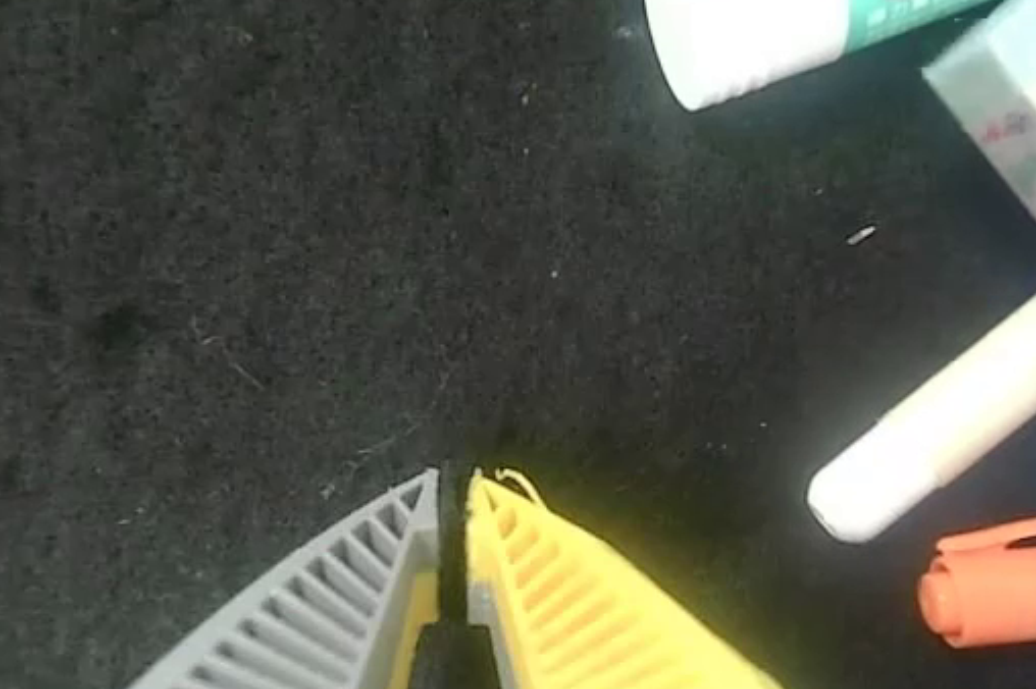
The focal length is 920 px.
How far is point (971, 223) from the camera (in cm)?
15.1
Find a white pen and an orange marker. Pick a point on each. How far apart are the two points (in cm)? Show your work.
White pen: pixel (951, 412), depth ≈ 13.9 cm
Orange marker: pixel (994, 584), depth ≈ 13.7 cm
Difference across the image ≈ 2.6 cm
Depth difference = 13.9 - 13.7 = 0.2 cm
Straight-line distance = √(difference across the image² + depth difference²) = √(2.6² + 0.2²) = 2.6 cm
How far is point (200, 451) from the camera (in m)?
0.15
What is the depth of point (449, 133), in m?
0.16
